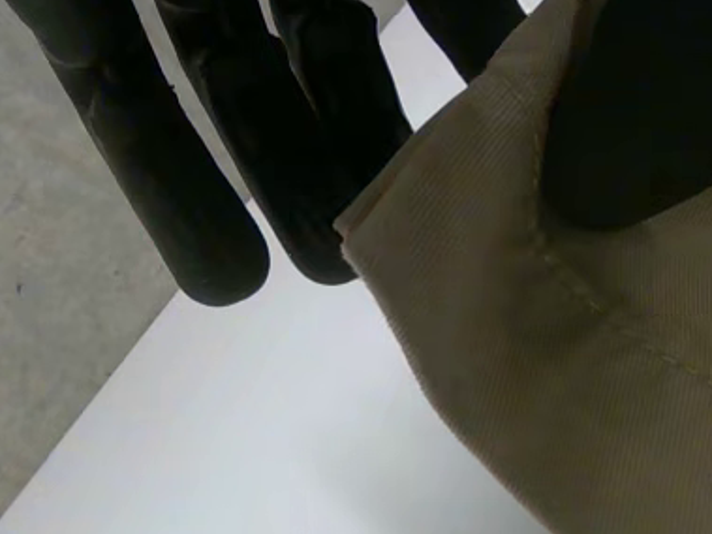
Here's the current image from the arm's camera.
### Guess how far the spot at pixel x=496, y=529 is from the lens. (Unit: cm)
approx. 20.3 cm

### What's the z-distance of the spot at pixel x=408, y=476 from the camera? (Unit: cm)
approx. 23.5 cm

### Could you check if the spot at pixel x=6, y=181 is closer to the camera than 26 cm? True or false?
false

### Distance of the spot at pixel x=263, y=529 from the lens? (Unit: cm)
approx. 25.8 cm

### Tell me the distance from the viewpoint to the spot at pixel x=457, y=501. (Unit: cm)
approx. 21.7 cm

### What's the camera's distance to the spot at pixel x=431, y=502? (Unit: cm)
approx. 22.2 cm

### distance from camera to the spot at pixel x=72, y=185? (Unit: cm)
approx. 66.4 cm

### How much distance lies between the spot at pixel x=431, y=502 and the spot at pixel x=6, y=181, point to point? (Unit: cm)
approx. 54.1 cm

